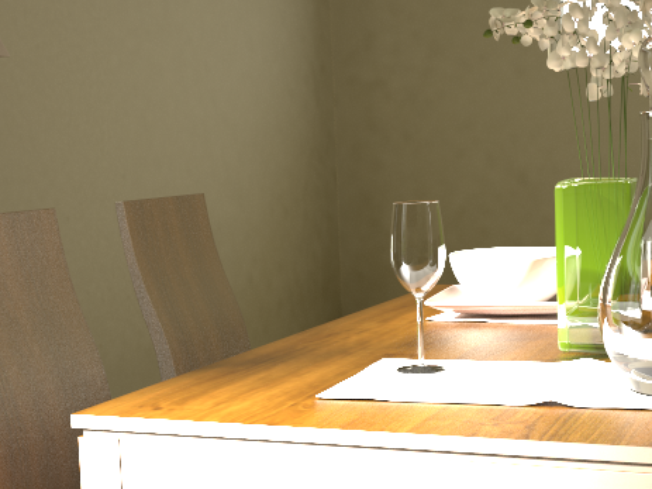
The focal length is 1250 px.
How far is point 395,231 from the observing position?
1.69 m

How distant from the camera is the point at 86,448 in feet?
5.00

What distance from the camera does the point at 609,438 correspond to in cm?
129

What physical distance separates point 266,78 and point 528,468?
19.1 feet

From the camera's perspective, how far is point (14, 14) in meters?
4.92

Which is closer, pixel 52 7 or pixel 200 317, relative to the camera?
pixel 200 317

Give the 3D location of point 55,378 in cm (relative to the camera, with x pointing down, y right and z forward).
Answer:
(22, -45, 206)

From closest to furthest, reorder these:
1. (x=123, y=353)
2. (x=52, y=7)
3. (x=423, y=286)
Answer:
(x=423, y=286)
(x=52, y=7)
(x=123, y=353)

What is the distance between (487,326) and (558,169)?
5.36m

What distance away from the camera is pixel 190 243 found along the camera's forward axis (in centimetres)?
264

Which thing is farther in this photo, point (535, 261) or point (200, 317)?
point (200, 317)

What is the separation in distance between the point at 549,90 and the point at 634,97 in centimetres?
49

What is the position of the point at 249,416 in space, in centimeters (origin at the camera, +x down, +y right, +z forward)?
(20, -9, 147)

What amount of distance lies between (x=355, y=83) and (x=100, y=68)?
103 inches

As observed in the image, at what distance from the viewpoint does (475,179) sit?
297 inches

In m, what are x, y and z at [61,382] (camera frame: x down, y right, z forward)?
(0.23, -0.44, 2.07)

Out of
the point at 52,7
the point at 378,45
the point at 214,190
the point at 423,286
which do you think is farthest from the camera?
the point at 378,45

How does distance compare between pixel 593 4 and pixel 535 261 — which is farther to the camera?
pixel 535 261

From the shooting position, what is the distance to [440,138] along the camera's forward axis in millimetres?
7617

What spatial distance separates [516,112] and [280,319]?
6.11 feet

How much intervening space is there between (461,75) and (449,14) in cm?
37

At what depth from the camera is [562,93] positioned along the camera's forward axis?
7.30 meters

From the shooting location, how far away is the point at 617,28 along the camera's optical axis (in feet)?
5.82
